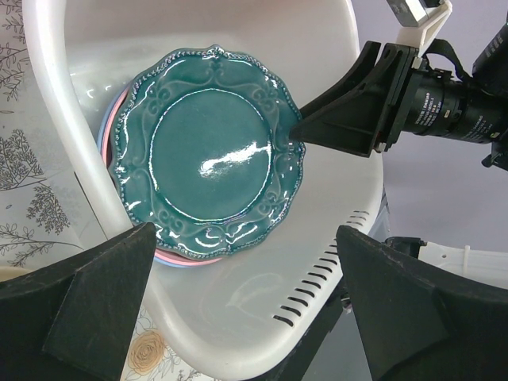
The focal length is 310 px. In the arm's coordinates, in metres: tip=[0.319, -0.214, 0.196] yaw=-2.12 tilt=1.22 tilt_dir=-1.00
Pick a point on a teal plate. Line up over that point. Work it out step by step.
Teal plate: at (205, 167)
Going straight down, the gripper lands at: (88, 230)
Error right in the image: about 0.089 m
Error up in the image: about 0.064 m
Image right, in the arm's axes = (cos(yaw), sin(yaw)) = (cos(-2.12), sin(-2.12)) = (-0.522, -0.853)
Image up, in the arm's axes = (-sin(yaw), cos(yaw)) = (0.853, -0.522)
Move = error right * image right + error up * image up = 0.089 * (-0.522, -0.853) + 0.064 * (0.853, -0.522) = (0.008, -0.109) m
New position = tip + move = (0.319, -0.214) + (0.008, -0.109) = (0.327, -0.323) m
Length of the move = sqrt(0.008^2 + (-0.109)^2) = 0.109 m
Lined up to begin with (within 0.02 m)? 0.109 >= 0.02, so no
